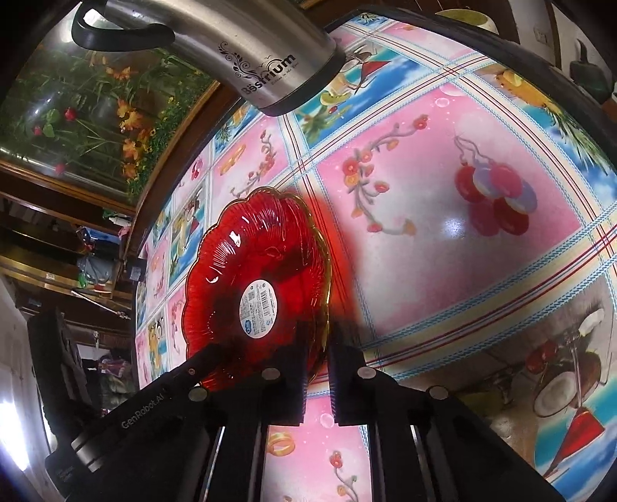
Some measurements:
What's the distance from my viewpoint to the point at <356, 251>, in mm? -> Approximately 132 millimetres.
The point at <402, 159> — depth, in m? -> Somewhere near 0.125 metres.
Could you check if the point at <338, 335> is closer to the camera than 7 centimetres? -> Nope.
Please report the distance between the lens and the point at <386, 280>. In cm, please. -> Somewhere near 11.7 centimetres.
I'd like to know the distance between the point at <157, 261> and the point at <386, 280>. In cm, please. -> Somewhere around 44.2 centimetres.
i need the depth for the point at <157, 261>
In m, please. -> About 0.394 metres from the camera.
